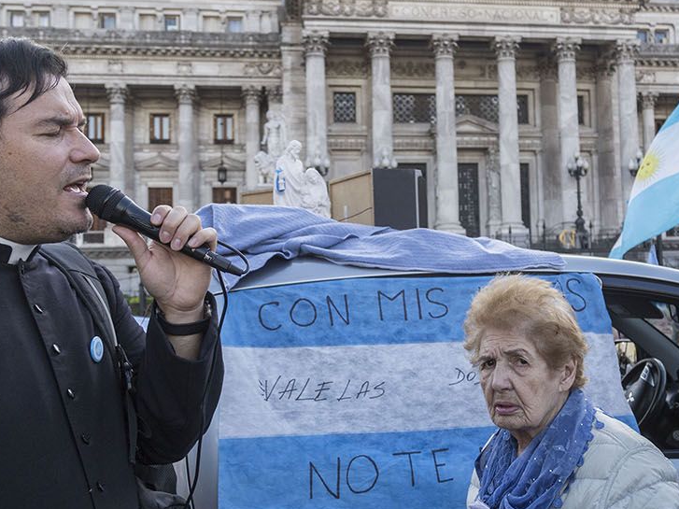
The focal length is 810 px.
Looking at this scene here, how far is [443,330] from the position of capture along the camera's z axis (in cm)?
314

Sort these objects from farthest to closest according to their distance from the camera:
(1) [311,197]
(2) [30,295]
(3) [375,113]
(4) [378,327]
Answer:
1. (3) [375,113]
2. (1) [311,197]
3. (4) [378,327]
4. (2) [30,295]

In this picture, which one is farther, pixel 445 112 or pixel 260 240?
pixel 445 112

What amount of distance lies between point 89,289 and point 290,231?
1.34 metres

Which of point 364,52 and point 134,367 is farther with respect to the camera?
point 364,52

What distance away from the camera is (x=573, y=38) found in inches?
1420

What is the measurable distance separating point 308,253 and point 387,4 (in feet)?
113

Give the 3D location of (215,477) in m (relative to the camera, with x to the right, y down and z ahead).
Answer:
(-0.42, 0.77, 2.82)

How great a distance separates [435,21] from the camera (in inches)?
1417

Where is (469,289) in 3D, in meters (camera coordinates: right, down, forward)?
(0.52, 0.14, 3.20)

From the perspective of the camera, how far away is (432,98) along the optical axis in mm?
38692

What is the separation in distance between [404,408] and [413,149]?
35.4 meters

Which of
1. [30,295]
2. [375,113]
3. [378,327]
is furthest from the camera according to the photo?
[375,113]

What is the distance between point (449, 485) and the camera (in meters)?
2.93

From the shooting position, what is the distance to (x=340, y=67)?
37999 millimetres

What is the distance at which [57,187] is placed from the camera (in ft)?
6.41

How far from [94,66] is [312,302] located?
40.9 meters

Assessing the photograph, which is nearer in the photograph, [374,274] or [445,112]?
[374,274]

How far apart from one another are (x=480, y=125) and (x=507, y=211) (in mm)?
5383

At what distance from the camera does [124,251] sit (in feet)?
127

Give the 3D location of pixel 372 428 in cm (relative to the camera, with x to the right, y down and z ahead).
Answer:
(12, 64, 299)

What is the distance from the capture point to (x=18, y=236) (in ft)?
6.34

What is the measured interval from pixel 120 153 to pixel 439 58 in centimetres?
1618
